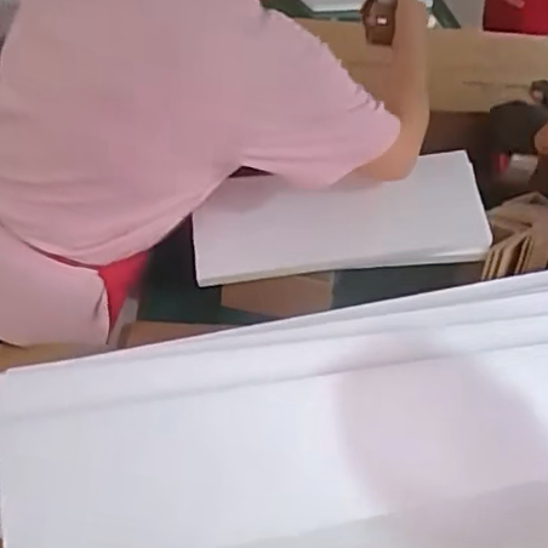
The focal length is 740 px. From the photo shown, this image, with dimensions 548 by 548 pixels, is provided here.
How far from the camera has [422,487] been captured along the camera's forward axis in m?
0.808

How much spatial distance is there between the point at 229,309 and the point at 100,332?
0.202 metres

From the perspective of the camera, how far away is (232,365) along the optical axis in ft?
2.723

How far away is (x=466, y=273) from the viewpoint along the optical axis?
41.56 inches

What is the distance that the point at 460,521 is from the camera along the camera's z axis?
2.635ft

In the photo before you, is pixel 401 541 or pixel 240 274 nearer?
pixel 401 541

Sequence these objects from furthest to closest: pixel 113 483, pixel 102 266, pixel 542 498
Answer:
pixel 102 266
pixel 542 498
pixel 113 483

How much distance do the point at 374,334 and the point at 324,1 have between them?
1.751 meters

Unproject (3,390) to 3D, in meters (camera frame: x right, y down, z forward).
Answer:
(-0.278, 0.120, 0.779)

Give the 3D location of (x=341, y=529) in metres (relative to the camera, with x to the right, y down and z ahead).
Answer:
(0.071, 0.268, 0.774)

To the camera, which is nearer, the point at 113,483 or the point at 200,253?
the point at 113,483

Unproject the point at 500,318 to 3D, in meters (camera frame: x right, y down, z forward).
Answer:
(0.291, 0.057, 0.937)

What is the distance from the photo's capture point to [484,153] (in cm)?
132.4

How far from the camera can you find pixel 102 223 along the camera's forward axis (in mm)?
922

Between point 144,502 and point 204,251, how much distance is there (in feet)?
1.293

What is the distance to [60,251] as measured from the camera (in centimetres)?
95.2

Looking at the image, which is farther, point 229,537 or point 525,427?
point 525,427

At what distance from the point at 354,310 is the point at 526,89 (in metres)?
0.723

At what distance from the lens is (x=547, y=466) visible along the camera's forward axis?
85.3 cm

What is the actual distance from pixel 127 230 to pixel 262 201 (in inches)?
9.08

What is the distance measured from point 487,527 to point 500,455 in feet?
0.276

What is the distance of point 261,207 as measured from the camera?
3.522ft

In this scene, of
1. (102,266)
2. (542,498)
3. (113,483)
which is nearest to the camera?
(113,483)
